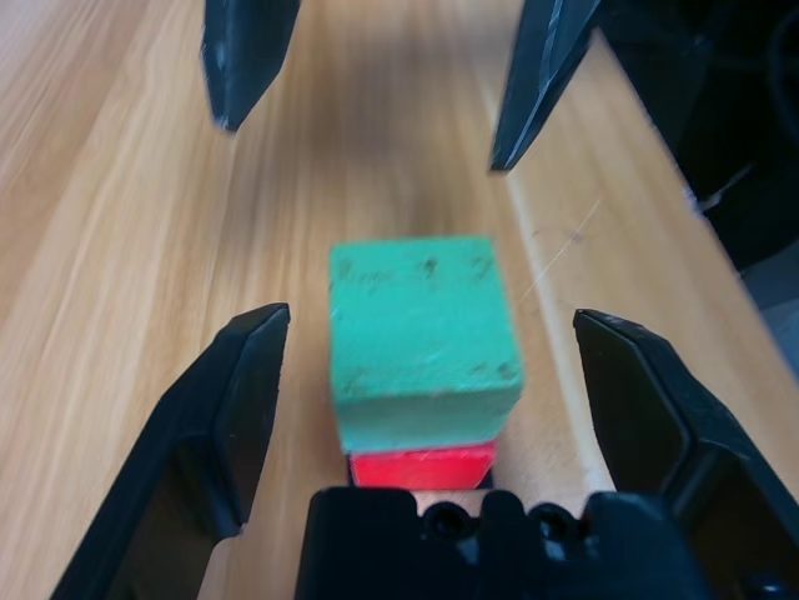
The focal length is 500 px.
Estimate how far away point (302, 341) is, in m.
0.20
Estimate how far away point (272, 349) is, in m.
0.10
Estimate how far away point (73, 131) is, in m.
0.28
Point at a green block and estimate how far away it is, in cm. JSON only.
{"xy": [426, 363], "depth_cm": 10.8}
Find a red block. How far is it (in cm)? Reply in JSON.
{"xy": [458, 468], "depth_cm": 14.0}
